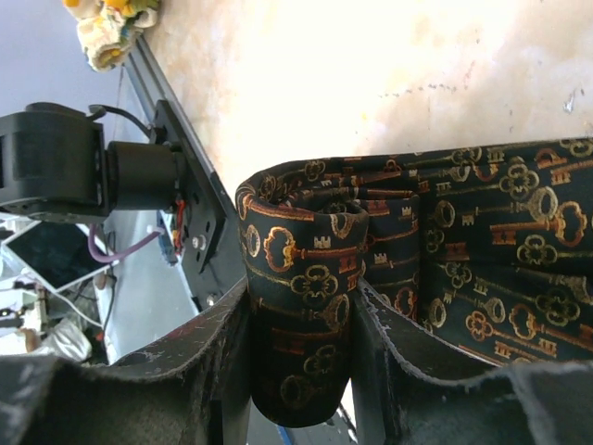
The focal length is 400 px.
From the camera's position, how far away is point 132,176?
347 mm

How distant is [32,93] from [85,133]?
13.93 inches

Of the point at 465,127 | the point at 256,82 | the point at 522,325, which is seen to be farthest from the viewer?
the point at 256,82

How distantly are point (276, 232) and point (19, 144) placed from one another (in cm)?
27.9

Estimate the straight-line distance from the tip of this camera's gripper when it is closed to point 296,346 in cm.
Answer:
4.0

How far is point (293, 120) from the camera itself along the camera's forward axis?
0.244 metres

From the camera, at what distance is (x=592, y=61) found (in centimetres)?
11.3

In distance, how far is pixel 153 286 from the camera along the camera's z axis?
498 mm

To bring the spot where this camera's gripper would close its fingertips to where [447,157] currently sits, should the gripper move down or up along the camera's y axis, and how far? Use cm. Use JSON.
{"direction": "up", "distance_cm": 4.5}

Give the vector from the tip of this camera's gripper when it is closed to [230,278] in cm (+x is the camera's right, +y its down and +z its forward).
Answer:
(-5.5, 2.3, 17.0)

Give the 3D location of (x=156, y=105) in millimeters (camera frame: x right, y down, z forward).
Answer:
(-165, -138, 478)

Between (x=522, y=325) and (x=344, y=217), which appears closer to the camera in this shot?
(x=344, y=217)

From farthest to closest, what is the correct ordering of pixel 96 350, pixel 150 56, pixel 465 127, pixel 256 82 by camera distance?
pixel 96 350 > pixel 150 56 > pixel 256 82 > pixel 465 127

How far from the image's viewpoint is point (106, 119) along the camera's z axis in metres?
0.639

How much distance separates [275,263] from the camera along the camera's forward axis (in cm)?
10.5

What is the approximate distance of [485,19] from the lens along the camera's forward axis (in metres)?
0.140

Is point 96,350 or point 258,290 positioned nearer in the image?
point 258,290

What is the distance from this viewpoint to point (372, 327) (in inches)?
3.62

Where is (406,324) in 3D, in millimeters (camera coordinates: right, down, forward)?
(26, 24, 93)

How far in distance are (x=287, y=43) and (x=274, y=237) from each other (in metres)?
0.182

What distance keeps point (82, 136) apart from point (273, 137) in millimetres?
159

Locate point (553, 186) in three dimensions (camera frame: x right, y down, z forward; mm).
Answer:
(78, -11, 118)

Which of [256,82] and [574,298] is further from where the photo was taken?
[256,82]

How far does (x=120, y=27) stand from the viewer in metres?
0.453

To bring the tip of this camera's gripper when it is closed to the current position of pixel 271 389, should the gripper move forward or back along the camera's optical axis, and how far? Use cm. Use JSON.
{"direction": "back", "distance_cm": 3.2}

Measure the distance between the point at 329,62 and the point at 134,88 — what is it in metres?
0.410

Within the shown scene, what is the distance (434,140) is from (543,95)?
1.71 inches
